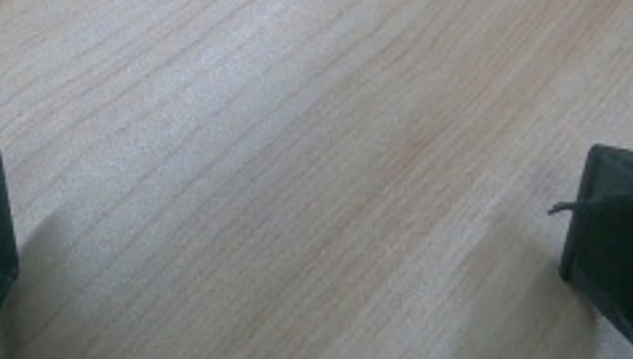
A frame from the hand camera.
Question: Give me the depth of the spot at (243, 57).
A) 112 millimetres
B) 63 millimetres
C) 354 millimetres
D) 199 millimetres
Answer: A

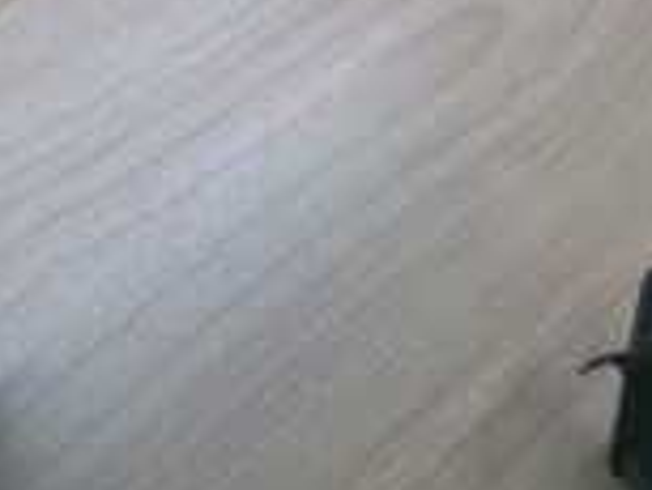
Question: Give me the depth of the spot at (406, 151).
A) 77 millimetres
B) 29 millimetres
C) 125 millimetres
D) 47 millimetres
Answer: C

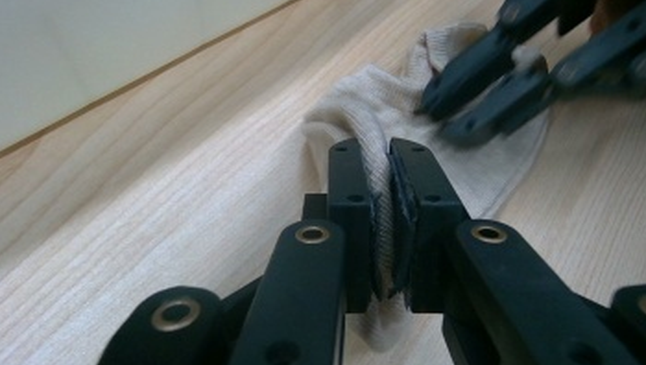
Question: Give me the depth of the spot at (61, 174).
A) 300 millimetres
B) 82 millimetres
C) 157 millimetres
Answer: C

